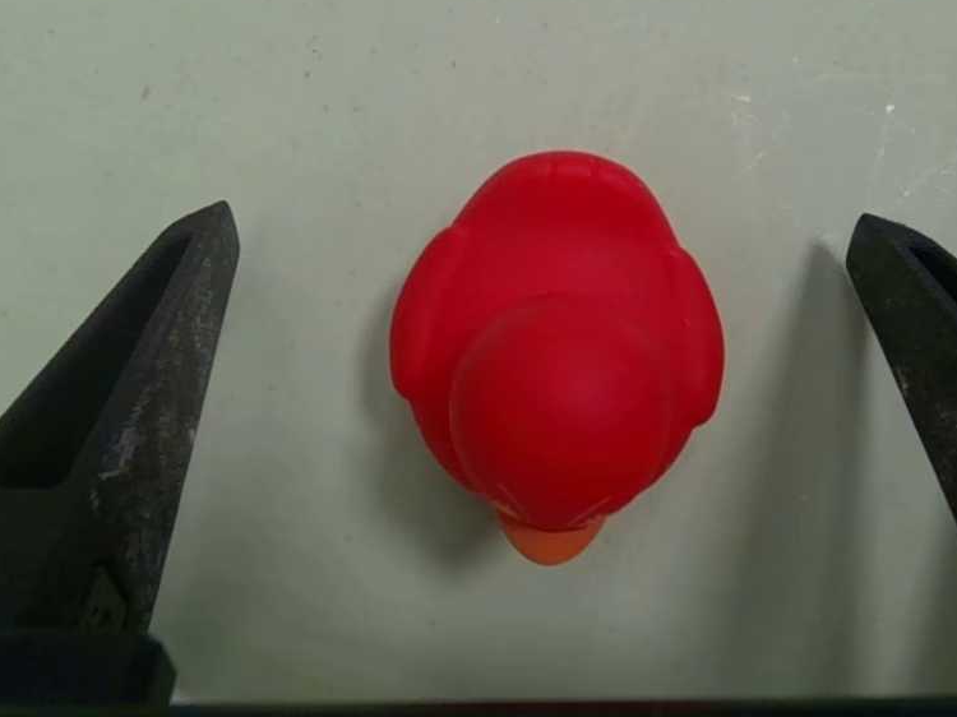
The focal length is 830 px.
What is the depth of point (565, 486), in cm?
9.0
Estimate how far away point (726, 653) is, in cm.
12.5
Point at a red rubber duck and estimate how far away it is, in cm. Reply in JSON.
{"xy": [556, 338], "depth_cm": 9.3}
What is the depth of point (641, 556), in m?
0.127
